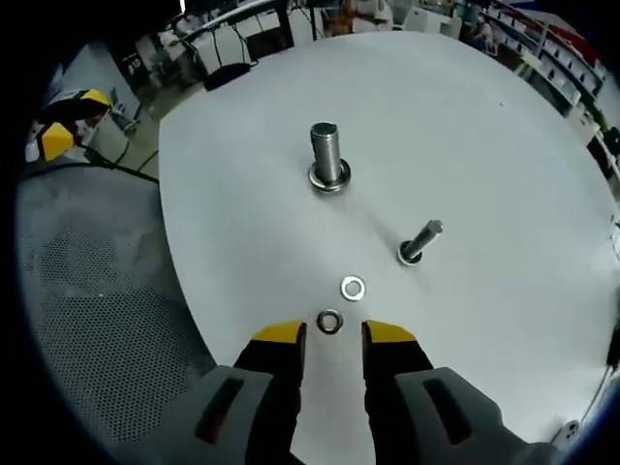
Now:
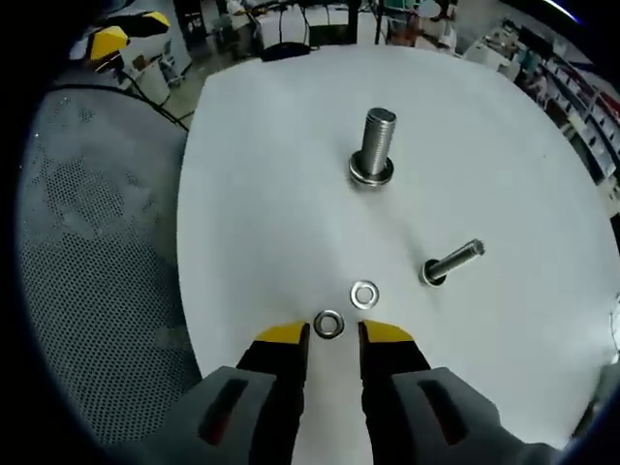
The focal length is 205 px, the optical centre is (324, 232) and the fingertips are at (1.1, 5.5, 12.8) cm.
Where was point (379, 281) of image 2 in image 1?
[362, 273]
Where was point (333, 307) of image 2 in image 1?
[330, 305]
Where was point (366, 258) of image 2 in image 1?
[347, 255]
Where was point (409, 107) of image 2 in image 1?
[355, 99]
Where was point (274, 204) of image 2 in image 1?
[253, 231]
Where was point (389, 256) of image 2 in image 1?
[366, 248]
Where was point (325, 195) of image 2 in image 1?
[295, 210]
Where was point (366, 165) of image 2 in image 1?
[324, 175]
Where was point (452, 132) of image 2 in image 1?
[402, 110]
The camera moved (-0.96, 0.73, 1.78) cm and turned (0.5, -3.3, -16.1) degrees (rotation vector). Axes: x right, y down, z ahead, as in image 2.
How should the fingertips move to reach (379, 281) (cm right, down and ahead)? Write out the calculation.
Same point in image 1: (362, 273)
Lens distortion: too large to triangulate
Estimated depth ≈ 13.5 cm
Right of the camera ≈ 3.8 cm
Down from the camera ≈ 3.3 cm
Offset = (right, down, depth) - fingertips = (3.8, 3.3, 13.5) - (1.1, 5.5, 12.8) = (2.7, -2.2, 0.7) cm
Between the fingers? no
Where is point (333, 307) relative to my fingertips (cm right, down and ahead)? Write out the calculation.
Same point in image 1: (330, 305)
Lens distortion: too large to triangulate
Estimated depth ≈ 12.9 cm
Right of the camera ≈ 0.6 cm
Down from the camera ≈ 4.9 cm
Offset = (right, down, depth) - fingertips = (0.6, 4.9, 12.9) - (1.1, 5.5, 12.8) = (-0.5, -0.6, 0.1) cm
Between the fingers? yes
